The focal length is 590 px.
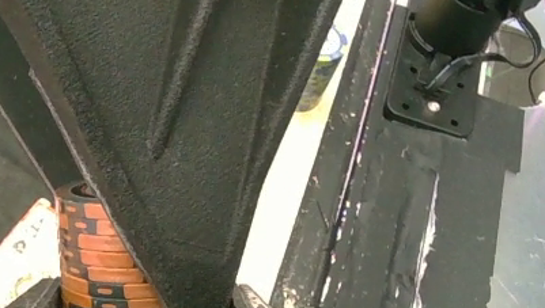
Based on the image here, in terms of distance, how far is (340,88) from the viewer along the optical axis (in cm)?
50.6

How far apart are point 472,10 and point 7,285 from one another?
381 millimetres

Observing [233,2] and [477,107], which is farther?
[477,107]

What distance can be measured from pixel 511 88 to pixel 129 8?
0.489 meters

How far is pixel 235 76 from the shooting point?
0.112m

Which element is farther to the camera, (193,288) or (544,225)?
(544,225)

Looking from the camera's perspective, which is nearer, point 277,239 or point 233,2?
point 233,2

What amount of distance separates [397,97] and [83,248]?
16.40 inches

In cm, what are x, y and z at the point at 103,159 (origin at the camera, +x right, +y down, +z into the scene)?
(-2.9, 0.1, 9.7)

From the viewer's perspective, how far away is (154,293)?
0.378 feet

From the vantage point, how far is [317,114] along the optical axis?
0.487m

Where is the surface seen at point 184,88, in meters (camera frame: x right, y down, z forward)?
(-0.016, -0.012, 0.107)

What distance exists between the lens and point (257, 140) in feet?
0.375

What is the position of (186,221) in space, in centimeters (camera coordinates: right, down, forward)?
(-1.6, 1.3, 11.0)

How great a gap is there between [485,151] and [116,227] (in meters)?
0.435

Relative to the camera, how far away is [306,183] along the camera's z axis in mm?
450

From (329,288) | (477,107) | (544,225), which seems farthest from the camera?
(477,107)

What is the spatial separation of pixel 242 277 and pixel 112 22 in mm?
318

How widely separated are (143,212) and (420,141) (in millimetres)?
410

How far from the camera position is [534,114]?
1.729ft

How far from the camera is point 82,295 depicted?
0.381 feet

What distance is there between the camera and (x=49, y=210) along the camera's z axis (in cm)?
32.5

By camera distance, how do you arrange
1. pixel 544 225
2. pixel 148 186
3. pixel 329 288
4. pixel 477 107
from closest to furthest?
pixel 148 186
pixel 329 288
pixel 544 225
pixel 477 107
